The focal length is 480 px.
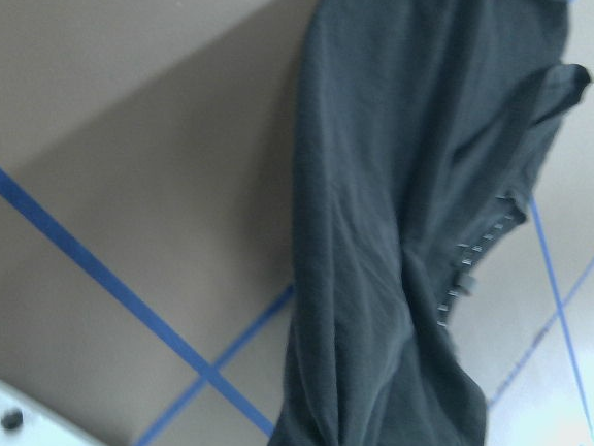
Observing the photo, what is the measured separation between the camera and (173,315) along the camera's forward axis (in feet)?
1.085

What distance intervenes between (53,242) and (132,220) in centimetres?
4.5

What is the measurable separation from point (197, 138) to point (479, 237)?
31.5 cm

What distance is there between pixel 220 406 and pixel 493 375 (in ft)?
1.370

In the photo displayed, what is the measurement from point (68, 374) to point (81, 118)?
6.15 inches

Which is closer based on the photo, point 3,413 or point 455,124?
point 3,413

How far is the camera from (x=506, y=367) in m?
0.647

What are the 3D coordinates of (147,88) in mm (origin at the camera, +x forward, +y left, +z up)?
(284, 87, 79)

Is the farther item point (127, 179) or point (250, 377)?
point (250, 377)

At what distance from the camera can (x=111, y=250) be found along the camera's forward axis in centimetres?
29.5

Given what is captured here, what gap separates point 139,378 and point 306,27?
0.266 metres

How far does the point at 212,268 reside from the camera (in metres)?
0.339

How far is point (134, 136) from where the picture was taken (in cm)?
28.6

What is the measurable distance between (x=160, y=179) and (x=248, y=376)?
0.177 metres

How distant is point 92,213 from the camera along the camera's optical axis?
283 mm

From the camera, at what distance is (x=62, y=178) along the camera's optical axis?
10.59 inches

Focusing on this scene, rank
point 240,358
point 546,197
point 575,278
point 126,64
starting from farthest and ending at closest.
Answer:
point 575,278
point 546,197
point 240,358
point 126,64

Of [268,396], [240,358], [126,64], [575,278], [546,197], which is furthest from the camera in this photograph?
[575,278]

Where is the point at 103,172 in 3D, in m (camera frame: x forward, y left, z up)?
(0.281, 0.112, 0.029)

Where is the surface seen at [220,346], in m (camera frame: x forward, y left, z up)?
(0.360, 0.058, -0.093)

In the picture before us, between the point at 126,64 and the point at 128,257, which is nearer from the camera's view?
the point at 126,64

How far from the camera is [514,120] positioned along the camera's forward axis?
0.445 meters

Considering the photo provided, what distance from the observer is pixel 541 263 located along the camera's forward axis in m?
0.635
